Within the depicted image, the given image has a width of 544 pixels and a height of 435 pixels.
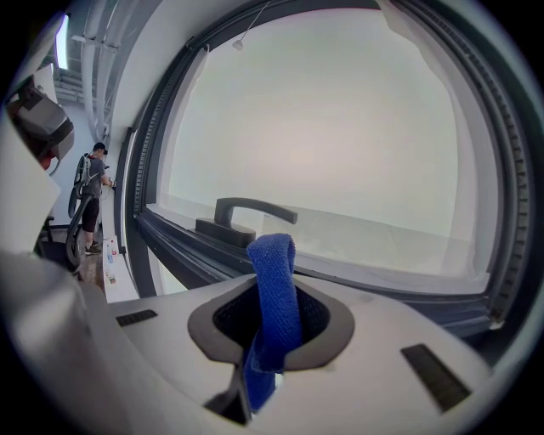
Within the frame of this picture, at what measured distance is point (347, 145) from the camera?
0.439ft

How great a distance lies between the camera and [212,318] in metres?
0.050

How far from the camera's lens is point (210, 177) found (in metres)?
0.240

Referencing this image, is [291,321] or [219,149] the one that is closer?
[291,321]

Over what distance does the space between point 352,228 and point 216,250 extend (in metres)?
0.170

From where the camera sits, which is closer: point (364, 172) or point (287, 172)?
point (364, 172)

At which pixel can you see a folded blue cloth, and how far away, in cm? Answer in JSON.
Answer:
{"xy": [273, 289], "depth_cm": 7.7}

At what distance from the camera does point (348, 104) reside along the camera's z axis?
0.126 meters

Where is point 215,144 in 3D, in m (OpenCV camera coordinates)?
(-0.121, -0.145, 0.233)

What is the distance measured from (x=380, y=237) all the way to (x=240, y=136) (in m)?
0.259

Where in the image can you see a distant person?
[89, 200]

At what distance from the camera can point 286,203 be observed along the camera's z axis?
0.566ft

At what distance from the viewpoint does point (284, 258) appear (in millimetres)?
86

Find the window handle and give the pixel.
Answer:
(224, 211)

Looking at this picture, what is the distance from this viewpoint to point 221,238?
0.175 m

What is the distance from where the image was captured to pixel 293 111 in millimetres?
160

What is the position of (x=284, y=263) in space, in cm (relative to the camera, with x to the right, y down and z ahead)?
(0.7, 3.4, 8.5)

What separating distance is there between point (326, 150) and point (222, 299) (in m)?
0.182

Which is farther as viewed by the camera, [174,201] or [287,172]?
[174,201]

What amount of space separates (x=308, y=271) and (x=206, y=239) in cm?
14.7
